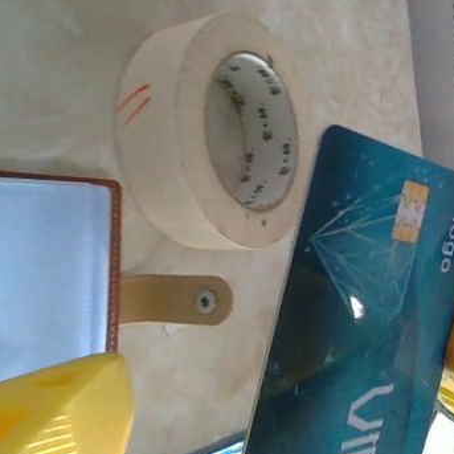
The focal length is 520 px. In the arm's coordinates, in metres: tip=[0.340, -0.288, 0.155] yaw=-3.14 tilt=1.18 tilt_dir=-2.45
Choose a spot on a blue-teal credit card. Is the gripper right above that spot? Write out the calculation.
Blue-teal credit card: at (371, 307)
Going straight down, the gripper lands at: (310, 382)
Offset right in the picture ≈ 0.002 m
Offset up in the picture ≈ 0.013 m
Picture right, in the arm's axes = (cos(yaw), sin(yaw)) = (cos(-3.14), sin(-3.14)) = (-1.000, -0.002)
Picture up, in the arm's axes = (-sin(yaw), cos(yaw)) = (0.002, -1.000)
Move = offset right * picture right + offset up * picture up = 0.002 * (-1.000, -0.002) + 0.013 * (0.002, -1.000) = (-0.002, -0.013) m
Target = tip + move = (0.340, -0.288) + (-0.002, -0.013) = (0.338, -0.301) m
Distance to move = sqrt((-0.002)^2 + (-0.013)^2) = 0.013 m
Lined up (within 0.02 m)? 0.013 < 0.02, so yes
